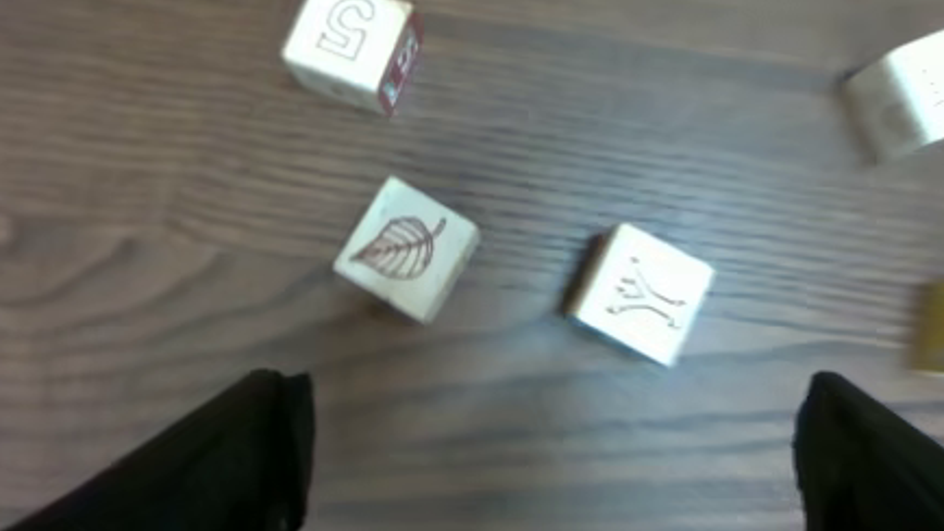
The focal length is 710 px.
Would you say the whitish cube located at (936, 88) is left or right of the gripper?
right
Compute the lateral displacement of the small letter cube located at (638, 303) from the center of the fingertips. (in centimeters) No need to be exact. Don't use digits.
three centimetres to the right
